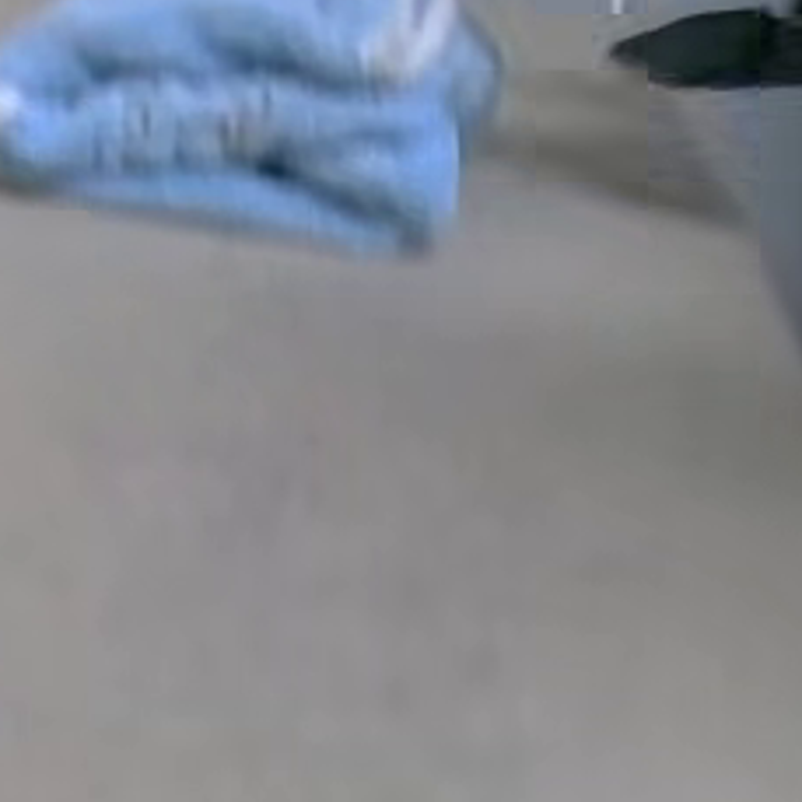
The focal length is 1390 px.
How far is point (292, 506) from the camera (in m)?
0.284
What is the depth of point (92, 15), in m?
0.409
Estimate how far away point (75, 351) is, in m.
0.330
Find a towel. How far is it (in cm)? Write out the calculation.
Position in the image: (222, 82)
Edges: (21, 32), (487, 115)
Size in the image = sqrt((487 - 21)^2 + (115 - 32)^2) = 473 px
Physical size: about 14.6 cm
Depth = focal length * physical size / size in the image = 1390 * 14.6 / 473 = 42.9 cm
